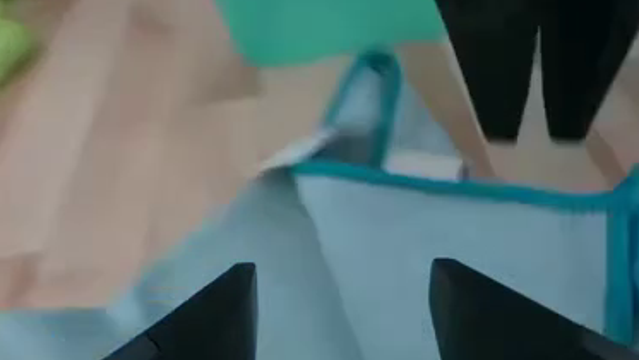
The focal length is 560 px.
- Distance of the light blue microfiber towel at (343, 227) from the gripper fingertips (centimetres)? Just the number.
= 7.4
